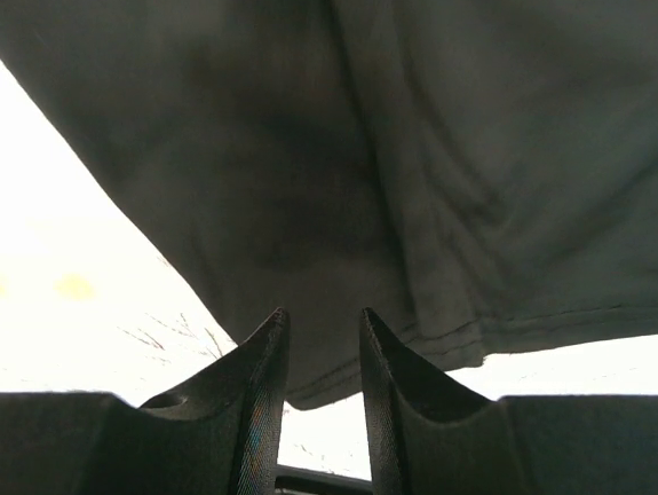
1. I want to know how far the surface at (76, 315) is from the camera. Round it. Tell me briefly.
The surface at (76, 315) is at a depth of 8 inches.
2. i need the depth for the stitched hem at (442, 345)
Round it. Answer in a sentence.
The image puts the stitched hem at (442, 345) at a depth of 7 inches.
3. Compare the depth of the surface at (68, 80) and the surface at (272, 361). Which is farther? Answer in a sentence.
When the surface at (68, 80) and the surface at (272, 361) are compared by camera distance, the farther is the surface at (68, 80).
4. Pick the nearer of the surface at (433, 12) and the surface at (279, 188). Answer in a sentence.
Comparing how far the surface at (433, 12) and the surface at (279, 188) are from the camera, the nearer is the surface at (433, 12).
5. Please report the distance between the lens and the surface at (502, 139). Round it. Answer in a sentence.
The distance between the lens and the surface at (502, 139) is 5 inches.
